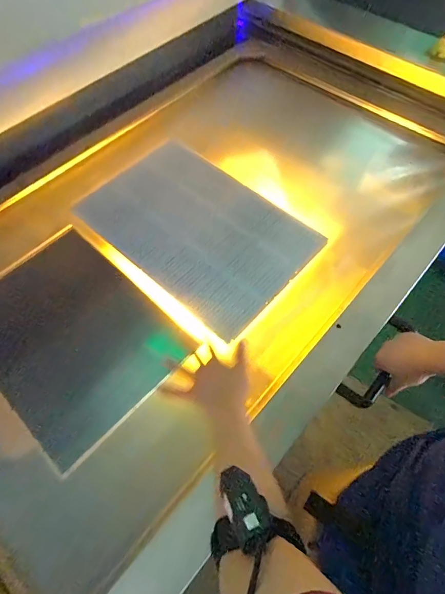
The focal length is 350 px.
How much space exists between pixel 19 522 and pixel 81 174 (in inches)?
32.77

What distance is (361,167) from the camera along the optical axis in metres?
1.051

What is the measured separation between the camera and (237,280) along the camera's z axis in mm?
767

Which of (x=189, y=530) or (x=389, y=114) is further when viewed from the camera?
(x=389, y=114)

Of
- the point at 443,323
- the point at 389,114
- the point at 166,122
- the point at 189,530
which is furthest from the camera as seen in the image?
the point at 443,323

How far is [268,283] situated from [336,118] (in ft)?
2.151

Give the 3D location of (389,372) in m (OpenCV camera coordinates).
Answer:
(0.286, 0.129, 0.606)

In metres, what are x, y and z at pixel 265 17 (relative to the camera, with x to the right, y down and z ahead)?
(0.139, -0.899, 1.139)

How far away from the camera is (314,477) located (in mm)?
582

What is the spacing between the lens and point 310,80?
1.086 meters

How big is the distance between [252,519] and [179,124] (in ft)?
3.697

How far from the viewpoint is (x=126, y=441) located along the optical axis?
2.014ft

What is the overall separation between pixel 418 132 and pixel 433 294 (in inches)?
50.79

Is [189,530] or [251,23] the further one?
[251,23]

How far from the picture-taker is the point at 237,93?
3.675ft

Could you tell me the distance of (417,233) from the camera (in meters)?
0.744

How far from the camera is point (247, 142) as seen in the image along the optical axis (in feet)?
3.889

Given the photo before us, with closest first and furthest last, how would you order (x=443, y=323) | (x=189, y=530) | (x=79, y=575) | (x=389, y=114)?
(x=79, y=575), (x=189, y=530), (x=389, y=114), (x=443, y=323)

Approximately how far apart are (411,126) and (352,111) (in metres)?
0.176

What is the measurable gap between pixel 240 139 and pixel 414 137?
0.520 m

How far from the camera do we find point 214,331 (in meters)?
0.701

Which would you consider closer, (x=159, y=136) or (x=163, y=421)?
(x=163, y=421)

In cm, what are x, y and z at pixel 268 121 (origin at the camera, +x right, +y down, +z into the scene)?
(15.0, -57.5, 115.9)
